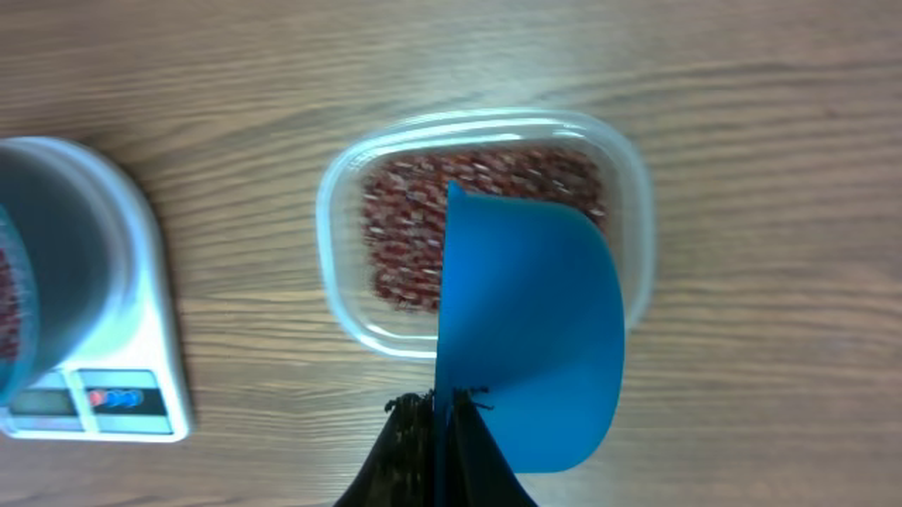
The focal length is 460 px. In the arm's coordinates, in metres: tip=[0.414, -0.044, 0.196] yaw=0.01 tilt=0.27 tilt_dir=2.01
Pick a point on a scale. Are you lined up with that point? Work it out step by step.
Scale: at (110, 396)
Spot straight below the gripper: (485, 249)
Error right in the picture ≈ -0.270 m
Error up in the picture ≈ -0.115 m
Picture right, in the arm's axes = (cos(yaw), sin(yaw)) = (cos(0.01), sin(0.01)) = (1.000, 0.010)
Picture up, in the arm's axes = (-sin(yaw), cos(yaw)) = (-0.010, 1.000)
Move = error right × picture right + error up × picture up = -0.270 × (1.000, 0.010) + (-0.115) × (-0.010, 1.000) = (-0.269, -0.118) m
Target = tip + move = (0.414, -0.044) + (-0.269, -0.118) = (0.145, -0.162) m
Length of the move = √((-0.269)² + (-0.118)²) = 0.294 m
Lined up (within 0.02 m)? 0.294 ≥ 0.02, so no
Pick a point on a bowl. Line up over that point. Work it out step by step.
Bowl: at (399, 333)
Spot straight below the gripper: (485, 249)
Error right in the picture ≈ -0.045 m
Error up in the picture ≈ -0.042 m
Picture right, in the arm's axes = (cos(yaw), sin(yaw)) = (cos(0.01), sin(0.01)) = (1.000, 0.010)
Picture up, in the arm's axes = (-sin(yaw), cos(yaw)) = (-0.010, 1.000)
Move = error right × picture right + error up × picture up = -0.045 × (1.000, 0.010) + (-0.042) × (-0.010, 1.000) = (-0.045, -0.042) m
Target = tip + move = (0.414, -0.044) + (-0.045, -0.042) = (0.369, -0.086) m
Length of the move = √((-0.045)² + (-0.042)²) = 0.062 m
Lined up to begin with (within 0.02 m)? 0.062 ≥ 0.02, so no
